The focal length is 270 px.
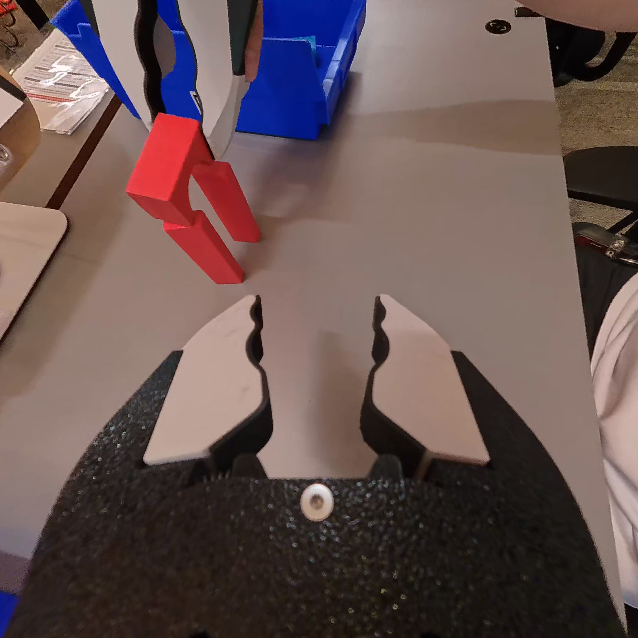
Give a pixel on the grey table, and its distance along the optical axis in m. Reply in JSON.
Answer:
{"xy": [414, 207], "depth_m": 0.295}

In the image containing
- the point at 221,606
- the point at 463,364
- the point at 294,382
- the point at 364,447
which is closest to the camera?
the point at 221,606

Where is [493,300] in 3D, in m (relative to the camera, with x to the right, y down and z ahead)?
(0.166, -0.018, 0.254)

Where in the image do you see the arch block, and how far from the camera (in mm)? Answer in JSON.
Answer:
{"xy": [162, 176], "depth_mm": 164}

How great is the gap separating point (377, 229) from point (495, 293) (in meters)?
0.132

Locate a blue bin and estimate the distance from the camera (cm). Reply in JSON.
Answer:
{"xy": [286, 86], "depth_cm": 27.8}

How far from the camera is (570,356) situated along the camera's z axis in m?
0.233

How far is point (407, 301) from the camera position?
0.853 feet

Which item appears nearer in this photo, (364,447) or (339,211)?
(364,447)

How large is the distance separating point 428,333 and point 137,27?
0.726ft

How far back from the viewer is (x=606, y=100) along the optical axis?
1.301 meters

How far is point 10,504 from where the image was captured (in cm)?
22.4

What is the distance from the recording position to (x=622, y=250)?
33.4 cm

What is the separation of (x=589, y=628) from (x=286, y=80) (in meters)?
0.377

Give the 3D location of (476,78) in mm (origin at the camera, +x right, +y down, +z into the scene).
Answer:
(207, -317, 353)

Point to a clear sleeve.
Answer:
[58, 79]

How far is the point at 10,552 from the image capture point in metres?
0.213

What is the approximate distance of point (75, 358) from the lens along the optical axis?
264 millimetres

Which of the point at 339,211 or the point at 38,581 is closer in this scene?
the point at 38,581

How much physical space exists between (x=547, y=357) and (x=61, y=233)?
52.1 cm

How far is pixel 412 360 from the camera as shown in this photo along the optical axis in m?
0.086

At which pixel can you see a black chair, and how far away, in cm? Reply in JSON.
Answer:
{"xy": [604, 172], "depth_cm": 33.3}
